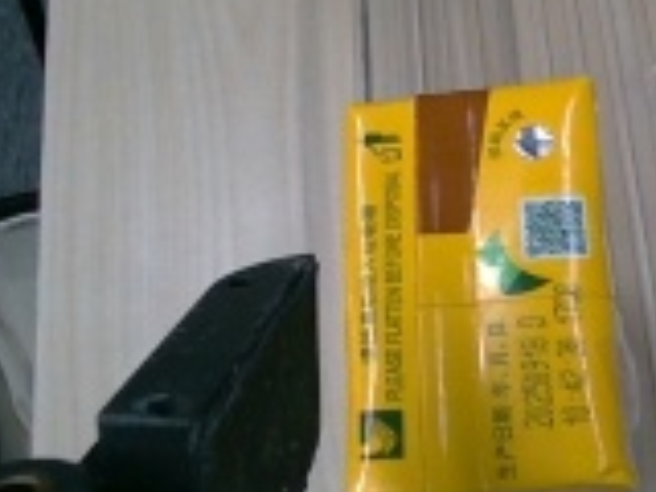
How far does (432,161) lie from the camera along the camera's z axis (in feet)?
0.451

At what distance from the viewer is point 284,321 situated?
0.089 metres

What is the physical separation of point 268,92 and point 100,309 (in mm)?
82

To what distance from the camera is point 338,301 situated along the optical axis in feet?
0.837

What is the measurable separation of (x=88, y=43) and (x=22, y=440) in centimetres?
15.6

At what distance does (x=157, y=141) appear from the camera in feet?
0.949

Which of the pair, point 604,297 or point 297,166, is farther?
point 297,166

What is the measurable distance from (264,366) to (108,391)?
0.192 metres

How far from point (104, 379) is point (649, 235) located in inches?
6.26

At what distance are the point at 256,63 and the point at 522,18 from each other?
0.085m

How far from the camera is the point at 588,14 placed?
266 millimetres

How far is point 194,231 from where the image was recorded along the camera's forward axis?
0.275 metres

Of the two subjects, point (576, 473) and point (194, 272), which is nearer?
point (576, 473)

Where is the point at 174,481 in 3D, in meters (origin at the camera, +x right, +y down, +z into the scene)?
(-0.011, 0.018, 0.070)

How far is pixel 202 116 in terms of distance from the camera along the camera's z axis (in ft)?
0.947

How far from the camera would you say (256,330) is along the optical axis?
85 mm

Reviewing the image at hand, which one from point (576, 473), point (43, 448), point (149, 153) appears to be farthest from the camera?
point (149, 153)

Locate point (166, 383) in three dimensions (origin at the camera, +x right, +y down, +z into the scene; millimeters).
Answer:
(-13, 11, 76)

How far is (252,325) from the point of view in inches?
3.35

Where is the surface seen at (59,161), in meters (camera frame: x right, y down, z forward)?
(-0.082, -0.026, 0.296)

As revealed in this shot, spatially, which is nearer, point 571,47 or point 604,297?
point 604,297

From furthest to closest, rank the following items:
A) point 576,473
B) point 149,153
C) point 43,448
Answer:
point 149,153 → point 43,448 → point 576,473

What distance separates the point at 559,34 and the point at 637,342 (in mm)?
99
